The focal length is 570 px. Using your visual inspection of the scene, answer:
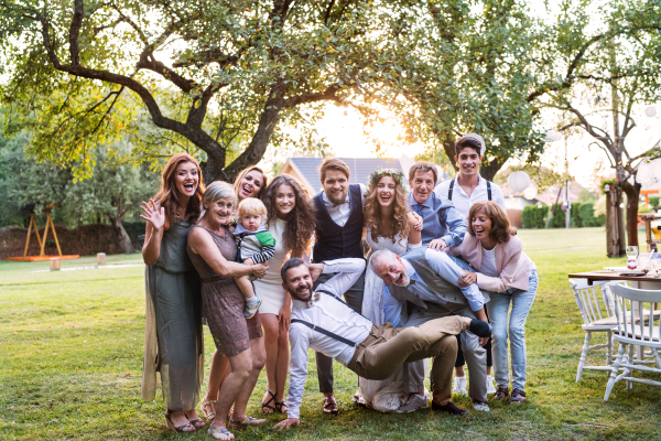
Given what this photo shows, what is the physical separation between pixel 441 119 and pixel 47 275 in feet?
54.6

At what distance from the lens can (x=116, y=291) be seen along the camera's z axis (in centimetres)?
1445

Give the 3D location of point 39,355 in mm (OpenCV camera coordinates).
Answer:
(-3780, 1751, 7398)

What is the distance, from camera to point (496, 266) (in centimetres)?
456

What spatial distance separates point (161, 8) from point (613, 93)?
12118mm

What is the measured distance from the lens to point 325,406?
457 cm

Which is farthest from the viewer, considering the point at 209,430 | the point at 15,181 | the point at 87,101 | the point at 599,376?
the point at 15,181

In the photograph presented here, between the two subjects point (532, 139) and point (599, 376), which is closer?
point (599, 376)

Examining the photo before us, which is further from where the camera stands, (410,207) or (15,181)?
(15,181)

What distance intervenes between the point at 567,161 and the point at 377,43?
457 inches

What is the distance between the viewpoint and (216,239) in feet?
13.1

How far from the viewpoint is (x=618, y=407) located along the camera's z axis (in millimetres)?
4484

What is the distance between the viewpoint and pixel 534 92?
1172cm

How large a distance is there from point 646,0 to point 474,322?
12.1 meters

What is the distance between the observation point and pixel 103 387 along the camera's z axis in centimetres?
577

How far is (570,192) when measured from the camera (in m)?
70.6

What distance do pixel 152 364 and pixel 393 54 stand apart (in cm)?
552

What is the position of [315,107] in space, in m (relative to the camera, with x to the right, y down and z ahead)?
(-0.27, -2.09, 10.54)

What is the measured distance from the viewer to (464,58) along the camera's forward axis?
8.95 metres

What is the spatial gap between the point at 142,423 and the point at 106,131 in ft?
27.7

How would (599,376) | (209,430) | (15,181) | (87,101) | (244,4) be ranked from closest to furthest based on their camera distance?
(209,430)
(599,376)
(244,4)
(87,101)
(15,181)

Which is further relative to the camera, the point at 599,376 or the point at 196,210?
the point at 599,376

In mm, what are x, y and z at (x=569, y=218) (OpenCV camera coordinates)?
(19461, -135, 46531)
